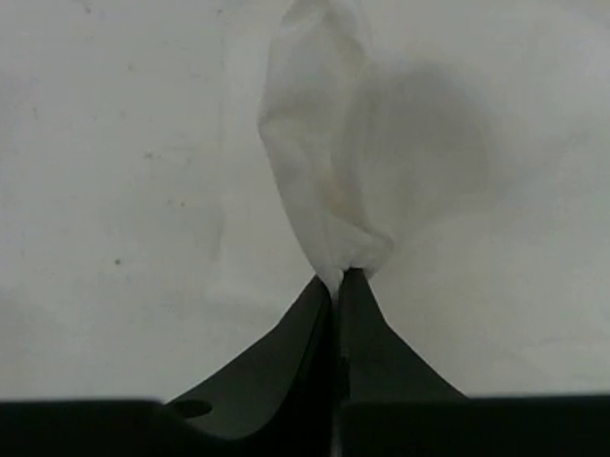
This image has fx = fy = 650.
* **farther one between the spot at pixel (283, 387) and the spot at pixel (107, 140):** The spot at pixel (107, 140).
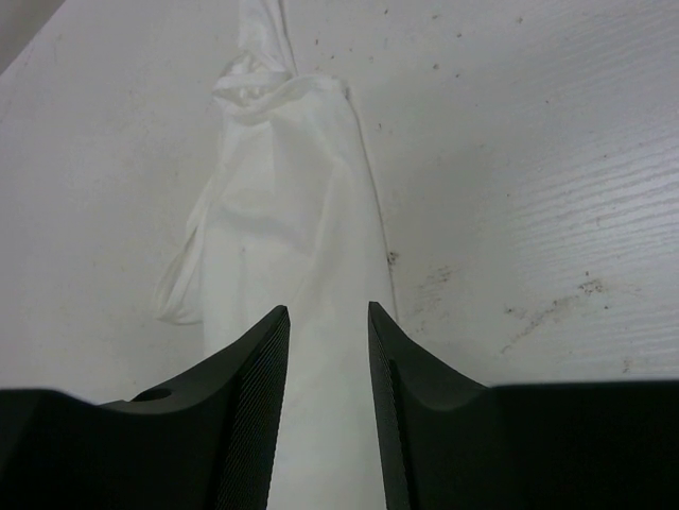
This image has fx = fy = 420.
* **farther one between the spot at pixel (382, 143) and the spot at pixel (197, 79):** The spot at pixel (197, 79).
